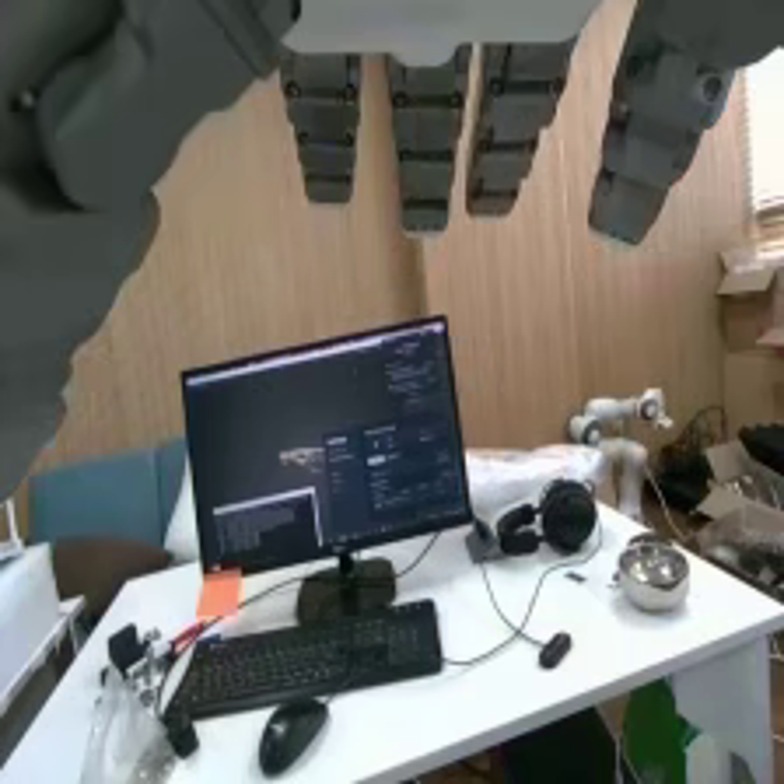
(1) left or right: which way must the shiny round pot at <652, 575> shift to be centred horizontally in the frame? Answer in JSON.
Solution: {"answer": "left"}
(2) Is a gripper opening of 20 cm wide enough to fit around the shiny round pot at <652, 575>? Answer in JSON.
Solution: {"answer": true}
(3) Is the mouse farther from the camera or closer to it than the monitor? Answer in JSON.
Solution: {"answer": "closer"}
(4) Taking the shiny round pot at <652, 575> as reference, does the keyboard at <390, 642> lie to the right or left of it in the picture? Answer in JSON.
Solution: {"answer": "left"}
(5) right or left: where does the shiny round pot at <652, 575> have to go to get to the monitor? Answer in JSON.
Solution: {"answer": "left"}
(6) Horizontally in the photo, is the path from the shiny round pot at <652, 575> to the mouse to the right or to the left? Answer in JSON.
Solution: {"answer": "left"}
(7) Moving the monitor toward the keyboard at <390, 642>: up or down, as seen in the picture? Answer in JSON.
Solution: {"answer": "down"}
